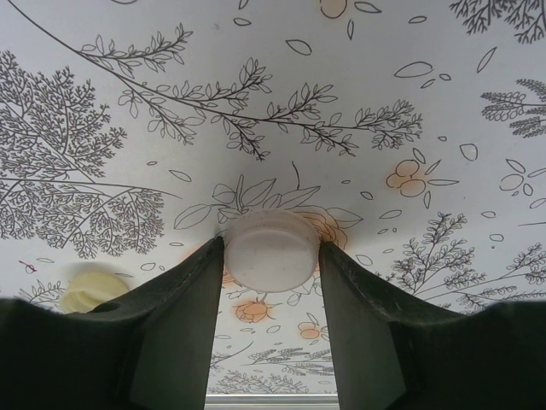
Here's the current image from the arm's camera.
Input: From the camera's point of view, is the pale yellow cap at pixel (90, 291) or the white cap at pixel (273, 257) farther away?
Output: the pale yellow cap
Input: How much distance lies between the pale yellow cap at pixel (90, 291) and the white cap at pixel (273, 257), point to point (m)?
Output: 0.100 metres
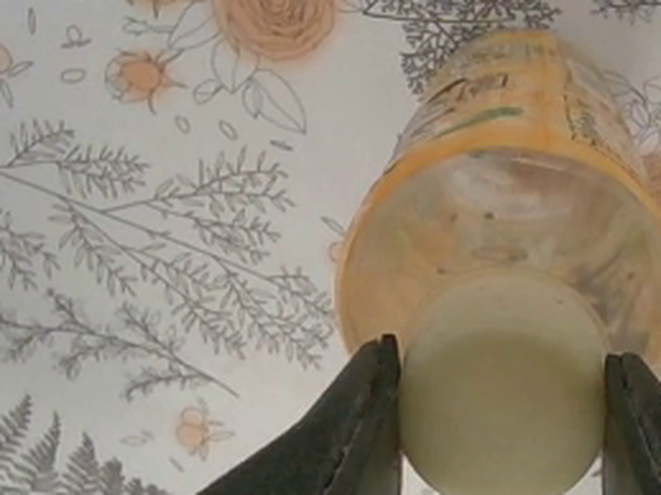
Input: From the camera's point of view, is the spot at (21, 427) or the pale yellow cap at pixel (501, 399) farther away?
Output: the spot at (21, 427)
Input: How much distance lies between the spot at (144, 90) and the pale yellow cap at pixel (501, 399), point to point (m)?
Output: 0.244 metres
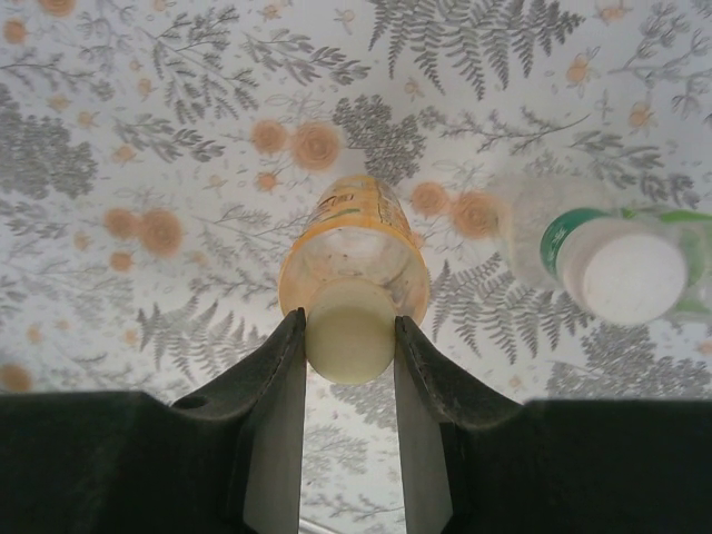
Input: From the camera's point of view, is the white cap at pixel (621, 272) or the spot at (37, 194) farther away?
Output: the spot at (37, 194)
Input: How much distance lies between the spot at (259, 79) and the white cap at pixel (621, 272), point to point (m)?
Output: 0.314 metres
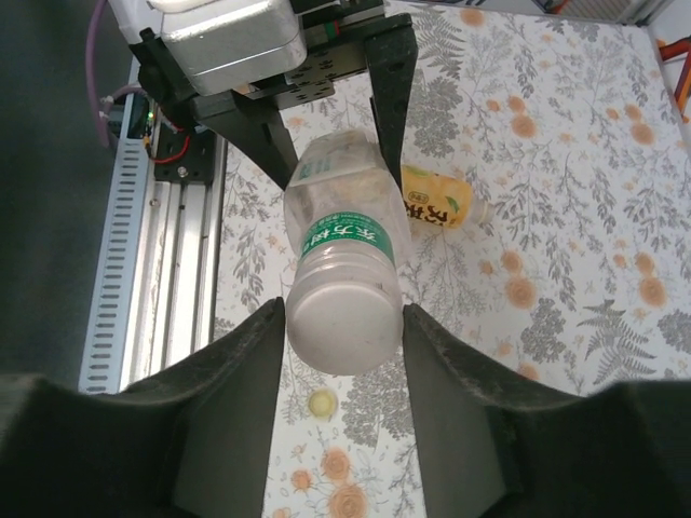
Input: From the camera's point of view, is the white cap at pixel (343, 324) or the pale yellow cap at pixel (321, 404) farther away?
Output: the pale yellow cap
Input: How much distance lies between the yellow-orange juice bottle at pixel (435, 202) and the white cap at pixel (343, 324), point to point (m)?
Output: 0.395 metres
